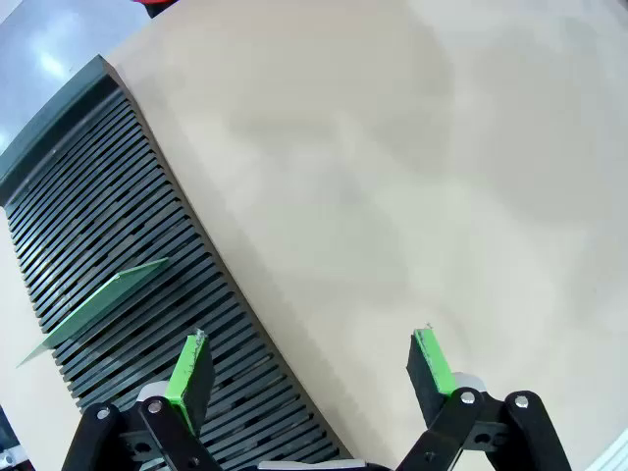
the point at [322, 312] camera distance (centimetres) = 24
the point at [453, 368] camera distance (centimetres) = 23
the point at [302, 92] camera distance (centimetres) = 26
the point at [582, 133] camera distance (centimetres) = 24
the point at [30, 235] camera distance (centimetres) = 25
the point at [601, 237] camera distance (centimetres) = 23
